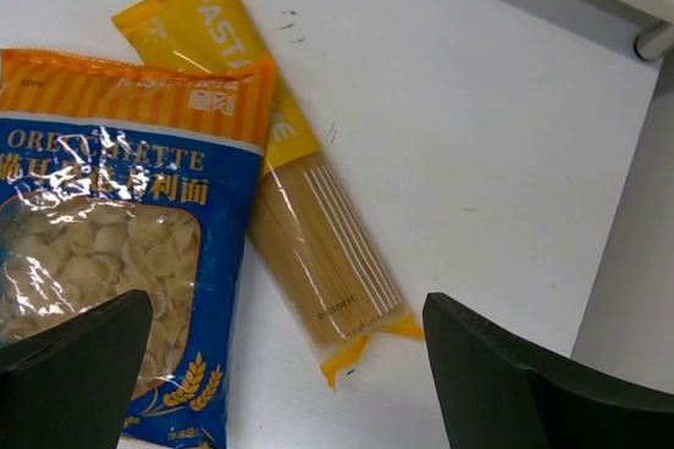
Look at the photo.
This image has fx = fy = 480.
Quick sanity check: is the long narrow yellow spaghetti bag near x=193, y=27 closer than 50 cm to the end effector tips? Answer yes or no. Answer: yes
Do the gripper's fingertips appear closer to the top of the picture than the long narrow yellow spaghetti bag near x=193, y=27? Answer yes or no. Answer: no
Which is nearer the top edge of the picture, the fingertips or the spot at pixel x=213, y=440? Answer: the fingertips
